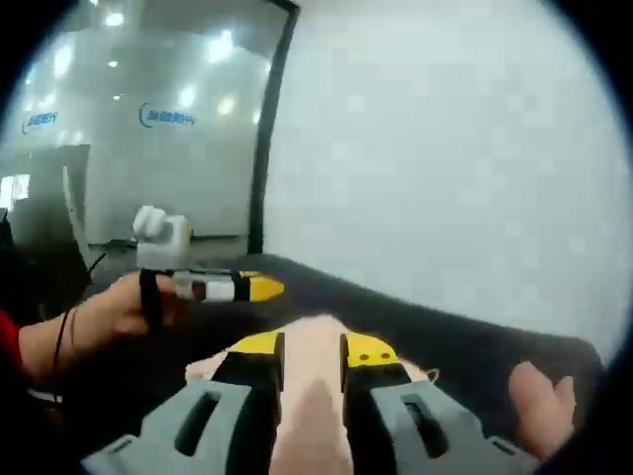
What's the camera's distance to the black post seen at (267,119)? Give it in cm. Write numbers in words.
Eighty-three centimetres
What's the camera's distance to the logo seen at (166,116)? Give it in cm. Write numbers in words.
Fifty-four centimetres
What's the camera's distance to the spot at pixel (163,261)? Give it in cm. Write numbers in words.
Eighteen centimetres
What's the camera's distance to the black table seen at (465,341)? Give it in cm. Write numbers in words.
Twenty-six centimetres
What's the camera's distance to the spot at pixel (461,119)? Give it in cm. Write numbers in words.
Thirty-four centimetres
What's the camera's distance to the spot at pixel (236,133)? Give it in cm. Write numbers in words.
Seventy-seven centimetres
